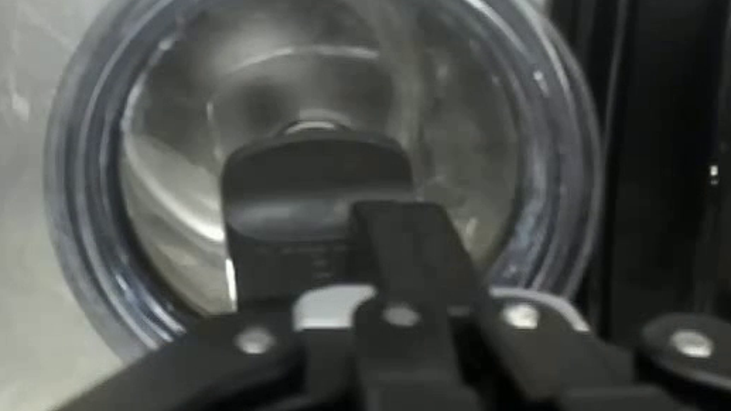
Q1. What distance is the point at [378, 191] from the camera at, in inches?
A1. 7.0

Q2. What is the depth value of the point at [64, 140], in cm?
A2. 18.3

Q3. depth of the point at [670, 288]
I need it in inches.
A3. 10.2

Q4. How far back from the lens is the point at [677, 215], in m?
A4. 0.256

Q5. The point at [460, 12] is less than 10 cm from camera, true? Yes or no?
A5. no

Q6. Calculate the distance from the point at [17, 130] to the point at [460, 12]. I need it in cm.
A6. 13.4

